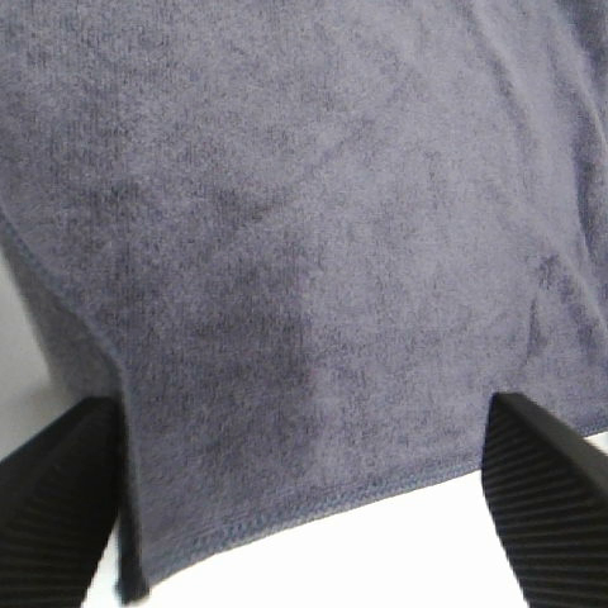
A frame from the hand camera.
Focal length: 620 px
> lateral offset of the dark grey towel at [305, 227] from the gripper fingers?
right: 0.003 m
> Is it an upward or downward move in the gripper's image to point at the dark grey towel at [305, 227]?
up
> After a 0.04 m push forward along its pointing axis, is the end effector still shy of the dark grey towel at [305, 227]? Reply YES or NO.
YES
